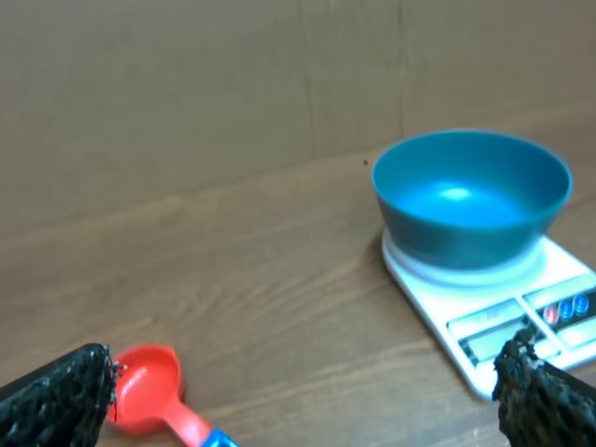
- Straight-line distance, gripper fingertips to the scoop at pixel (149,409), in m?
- Around 0.272m, I'd say.
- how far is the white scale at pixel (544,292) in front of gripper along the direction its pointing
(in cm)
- Approximately 21.3cm.
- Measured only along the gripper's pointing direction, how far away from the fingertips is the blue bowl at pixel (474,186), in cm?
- 33.6cm from the fingertips.
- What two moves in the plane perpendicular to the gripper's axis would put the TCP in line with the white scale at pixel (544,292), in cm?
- It's 20.2cm right and 13.2cm down.
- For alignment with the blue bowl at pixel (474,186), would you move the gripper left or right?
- Going by the photo, right.
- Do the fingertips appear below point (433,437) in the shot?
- No.
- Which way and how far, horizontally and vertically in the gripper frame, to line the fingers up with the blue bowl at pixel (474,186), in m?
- It's 0.178m right and 0.082m down in the gripper's frame.
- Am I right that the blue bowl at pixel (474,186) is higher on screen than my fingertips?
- Yes.
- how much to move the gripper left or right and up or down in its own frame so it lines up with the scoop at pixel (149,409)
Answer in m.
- In gripper coordinates, pointing the fingers straight at the scoop at pixel (149,409) calls for a shift of 0.124m left and 0.194m down.
